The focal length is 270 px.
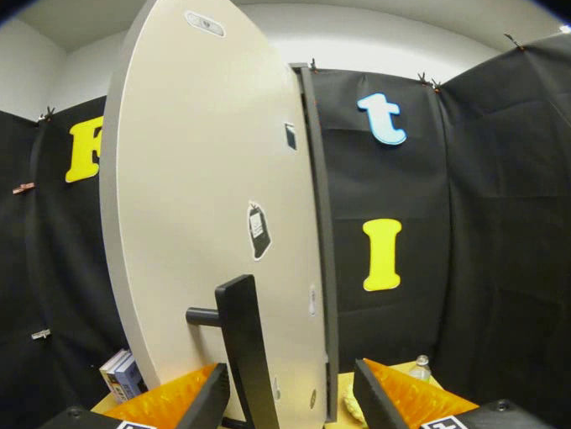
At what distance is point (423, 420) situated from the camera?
65 millimetres

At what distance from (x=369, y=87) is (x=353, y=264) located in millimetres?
871

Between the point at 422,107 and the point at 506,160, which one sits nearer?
the point at 506,160

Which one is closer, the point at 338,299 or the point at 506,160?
the point at 506,160

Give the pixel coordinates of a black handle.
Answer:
(248, 361)

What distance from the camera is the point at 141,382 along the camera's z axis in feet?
1.739

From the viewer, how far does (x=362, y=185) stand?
1.022 meters

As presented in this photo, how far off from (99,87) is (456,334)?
6.703 feet

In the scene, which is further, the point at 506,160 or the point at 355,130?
the point at 355,130

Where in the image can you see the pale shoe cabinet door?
[197, 193]

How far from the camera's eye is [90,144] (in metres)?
0.874

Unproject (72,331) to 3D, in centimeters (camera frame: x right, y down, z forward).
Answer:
(-88.1, 49.9, 77.2)

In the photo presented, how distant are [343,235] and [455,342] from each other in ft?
2.478

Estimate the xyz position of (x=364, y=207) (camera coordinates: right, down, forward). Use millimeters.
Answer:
(297, -37, 1020)

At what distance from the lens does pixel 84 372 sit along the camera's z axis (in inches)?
29.59

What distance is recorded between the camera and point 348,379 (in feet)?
2.550

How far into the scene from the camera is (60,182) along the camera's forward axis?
0.836 m

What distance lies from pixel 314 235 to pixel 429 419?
345 millimetres

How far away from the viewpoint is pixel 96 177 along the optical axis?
0.864m
